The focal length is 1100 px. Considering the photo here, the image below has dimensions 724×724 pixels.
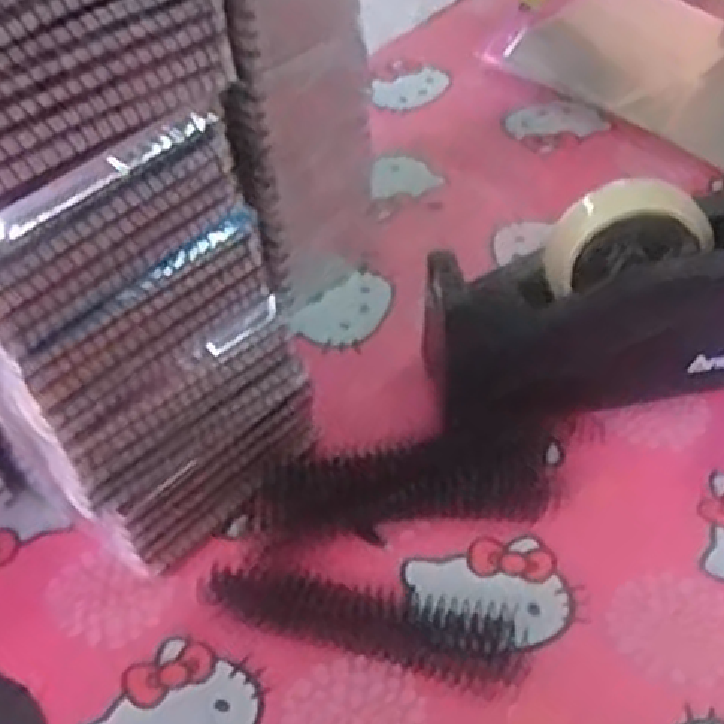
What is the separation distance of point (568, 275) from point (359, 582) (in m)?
0.205

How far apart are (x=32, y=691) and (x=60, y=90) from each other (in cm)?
28.4

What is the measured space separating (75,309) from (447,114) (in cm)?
52.6

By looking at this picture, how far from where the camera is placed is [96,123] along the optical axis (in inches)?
18.11

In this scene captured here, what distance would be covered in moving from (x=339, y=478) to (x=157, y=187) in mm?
198

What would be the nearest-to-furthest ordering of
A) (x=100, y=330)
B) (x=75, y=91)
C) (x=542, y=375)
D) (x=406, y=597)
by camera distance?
(x=75, y=91) → (x=100, y=330) → (x=406, y=597) → (x=542, y=375)

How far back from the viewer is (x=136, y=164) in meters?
0.478

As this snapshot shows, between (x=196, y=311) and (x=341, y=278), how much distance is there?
240 mm

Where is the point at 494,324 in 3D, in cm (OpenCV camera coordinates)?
(7.3, -2.1, 60.6)

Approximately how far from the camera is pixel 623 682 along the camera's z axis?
51.3 cm

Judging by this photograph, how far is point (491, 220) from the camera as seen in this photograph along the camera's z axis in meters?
0.821

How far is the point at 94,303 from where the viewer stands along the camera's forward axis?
49.0cm

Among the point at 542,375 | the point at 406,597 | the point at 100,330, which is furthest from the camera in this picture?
the point at 542,375

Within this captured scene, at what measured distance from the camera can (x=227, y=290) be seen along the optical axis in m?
0.547

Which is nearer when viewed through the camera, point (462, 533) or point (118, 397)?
point (118, 397)

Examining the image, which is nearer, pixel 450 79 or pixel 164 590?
pixel 164 590

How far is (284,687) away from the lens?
1.740 ft

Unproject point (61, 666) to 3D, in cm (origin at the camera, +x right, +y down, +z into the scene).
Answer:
(-14.6, 15.0, 55.3)

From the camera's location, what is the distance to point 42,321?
472mm

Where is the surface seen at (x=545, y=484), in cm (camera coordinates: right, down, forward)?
(10.2, 6.8, 60.6)

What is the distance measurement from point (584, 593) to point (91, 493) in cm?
24.7

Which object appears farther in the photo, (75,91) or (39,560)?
(39,560)

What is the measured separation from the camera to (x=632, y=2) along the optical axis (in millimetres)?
1025
